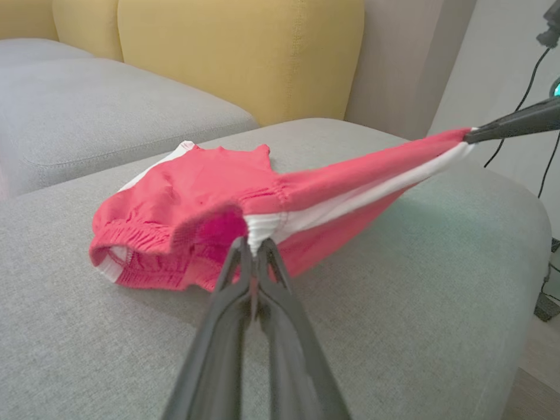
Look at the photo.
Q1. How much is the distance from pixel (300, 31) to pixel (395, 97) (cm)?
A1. approx. 35.9 cm

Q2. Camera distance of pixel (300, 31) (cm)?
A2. approx. 70.5 cm

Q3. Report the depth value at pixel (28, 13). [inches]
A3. approx. 72.5 in

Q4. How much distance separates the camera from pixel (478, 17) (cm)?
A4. approx. 89.0 cm

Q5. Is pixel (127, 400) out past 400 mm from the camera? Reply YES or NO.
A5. NO

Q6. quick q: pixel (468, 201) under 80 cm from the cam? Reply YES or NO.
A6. YES

